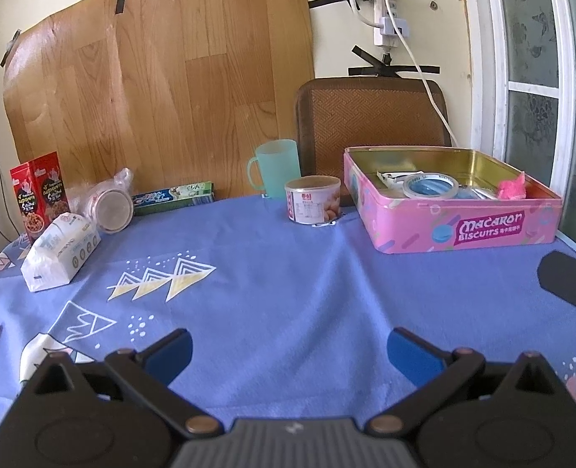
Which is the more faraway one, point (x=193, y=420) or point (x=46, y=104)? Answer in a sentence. Between point (x=193, y=420) and point (x=46, y=104), the object deeper in the scene is point (x=46, y=104).
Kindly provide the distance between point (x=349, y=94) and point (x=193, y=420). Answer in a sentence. The direct distance between point (x=349, y=94) and point (x=193, y=420) works out to 65.6 cm.
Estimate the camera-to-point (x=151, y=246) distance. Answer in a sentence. Point (x=151, y=246) lies at roughly 44.8 cm from the camera.
